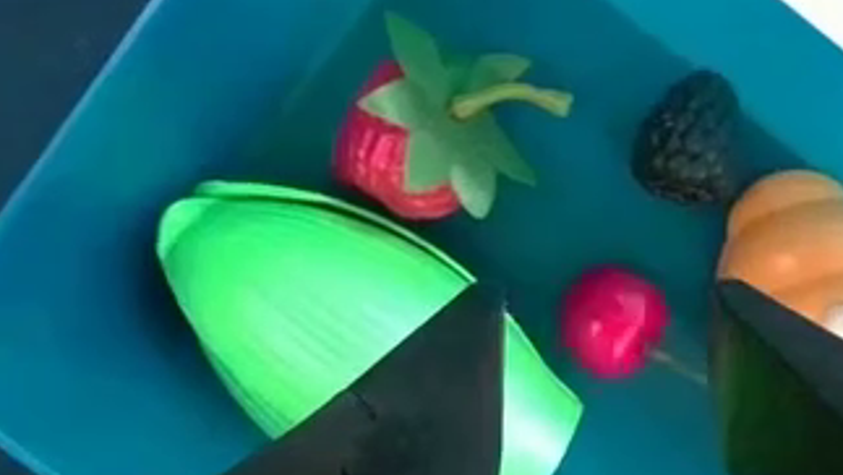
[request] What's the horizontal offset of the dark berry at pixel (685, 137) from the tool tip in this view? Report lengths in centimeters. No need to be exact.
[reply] 2 centimeters to the right
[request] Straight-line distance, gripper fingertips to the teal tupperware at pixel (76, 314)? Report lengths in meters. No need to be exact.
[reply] 0.10 meters
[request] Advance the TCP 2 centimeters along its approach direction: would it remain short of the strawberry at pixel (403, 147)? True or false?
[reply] true
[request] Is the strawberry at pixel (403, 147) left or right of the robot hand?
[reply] left
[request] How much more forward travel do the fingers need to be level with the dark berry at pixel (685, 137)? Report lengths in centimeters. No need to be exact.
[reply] 6 centimeters
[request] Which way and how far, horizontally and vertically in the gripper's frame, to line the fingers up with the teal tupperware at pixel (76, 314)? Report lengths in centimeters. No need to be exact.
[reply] 9 centimeters to the left, then 2 centimeters down
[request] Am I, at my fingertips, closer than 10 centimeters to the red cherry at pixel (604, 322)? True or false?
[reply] true
